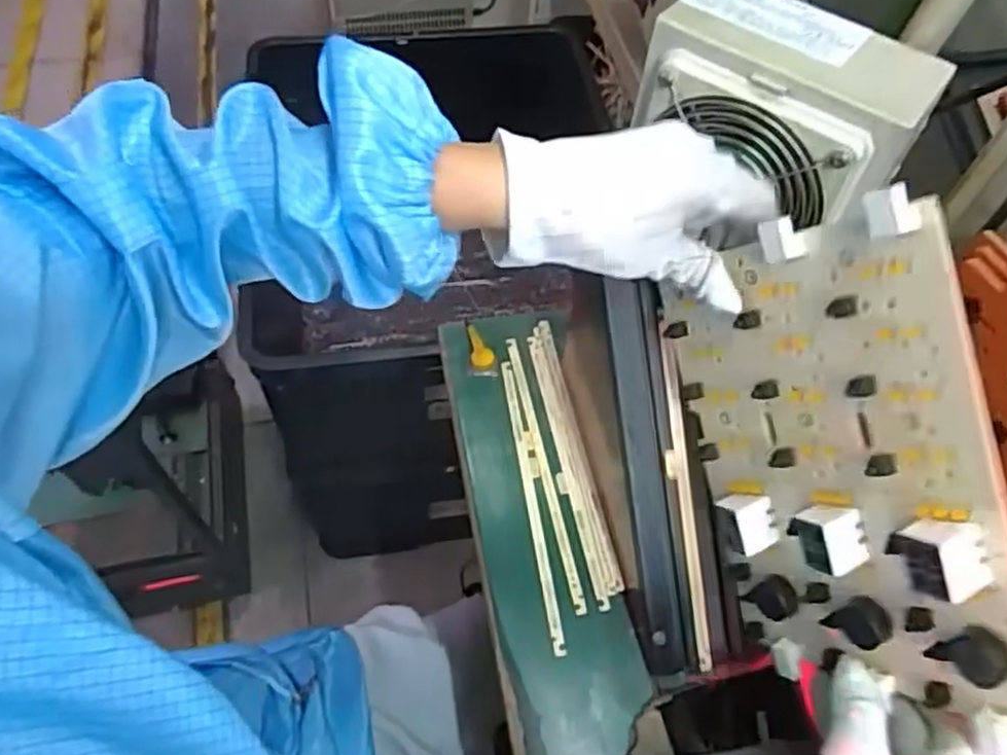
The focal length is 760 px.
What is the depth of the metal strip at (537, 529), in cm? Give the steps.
Edge pixels: (509, 362), (563, 657)
Real size ≈ 20.6 cm
Size in pixels = sqrt((563 - 509)^2 + (657 - 362)^2) = 300 px
Depth = focal length * real size / size in pixels = 760 * 20.6 / 300 = 52.2 cm
